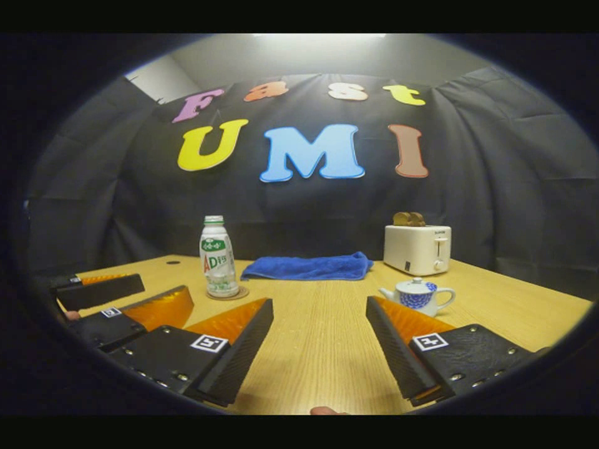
Along the viewing direction, how far away is the spot at pixel (198, 216)? [cm] Use a full sentence.
Answer:
The spot at pixel (198, 216) has a depth from the camera of 67.3 centimeters.
How far away does the spot at pixel (313, 249) sit from the point where this was shot? [cm] Use a full sentence.
Answer:
The z-distance from the camera to the spot at pixel (313, 249) is 63.0 centimeters.
For my depth test, please say which of the spot at pixel (350, 123) and the spot at pixel (304, 290) is the farther object. Use a full sentence.
Answer:
Between the spot at pixel (350, 123) and the spot at pixel (304, 290), the object deeper in the scene is the spot at pixel (350, 123).
How much is the distance from the spot at pixel (460, 204) to the spot at pixel (313, 249)? [cm] Use a full sentence.
Answer:
The estimated distance from the spot at pixel (313, 249) to the spot at pixel (460, 204) is 66.7 centimeters.
